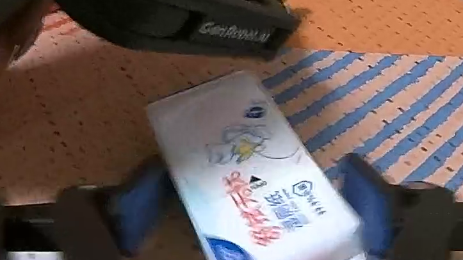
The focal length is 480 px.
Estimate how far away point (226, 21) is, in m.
0.135
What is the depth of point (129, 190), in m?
0.108
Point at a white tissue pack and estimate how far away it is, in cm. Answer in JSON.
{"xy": [276, 230], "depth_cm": 11.8}
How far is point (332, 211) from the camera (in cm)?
12.1
